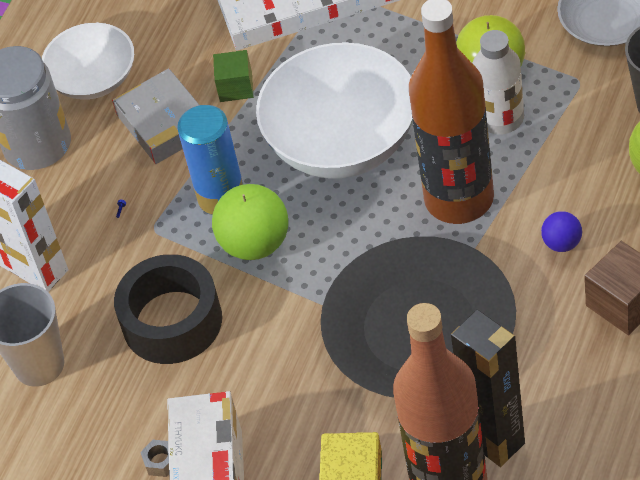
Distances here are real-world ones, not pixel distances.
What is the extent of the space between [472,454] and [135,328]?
0.40m

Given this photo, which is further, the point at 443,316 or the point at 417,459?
the point at 443,316

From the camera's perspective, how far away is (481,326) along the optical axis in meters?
2.05

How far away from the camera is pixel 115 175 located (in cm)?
245.9

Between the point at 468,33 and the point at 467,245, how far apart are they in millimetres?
259

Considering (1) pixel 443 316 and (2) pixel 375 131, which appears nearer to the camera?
(1) pixel 443 316

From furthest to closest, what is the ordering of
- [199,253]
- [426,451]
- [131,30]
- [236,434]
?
1. [131,30]
2. [199,253]
3. [236,434]
4. [426,451]

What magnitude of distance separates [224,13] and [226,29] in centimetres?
2.3

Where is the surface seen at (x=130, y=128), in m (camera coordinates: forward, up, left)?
(2.479, 0.125, 0.213)

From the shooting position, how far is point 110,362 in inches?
91.00

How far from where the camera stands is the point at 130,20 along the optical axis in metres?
2.59

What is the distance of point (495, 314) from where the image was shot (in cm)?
227.2

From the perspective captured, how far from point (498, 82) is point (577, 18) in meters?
0.20

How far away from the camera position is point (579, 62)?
247.2 centimetres

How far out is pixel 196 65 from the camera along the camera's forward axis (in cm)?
253.9

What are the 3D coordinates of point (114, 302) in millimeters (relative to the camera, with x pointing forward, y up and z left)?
(2297, -65, 214)

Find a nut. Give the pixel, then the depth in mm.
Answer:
[152,452], 2230 mm

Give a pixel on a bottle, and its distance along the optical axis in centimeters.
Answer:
(500, 82), 235.4 centimeters

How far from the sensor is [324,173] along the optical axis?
7.732 feet
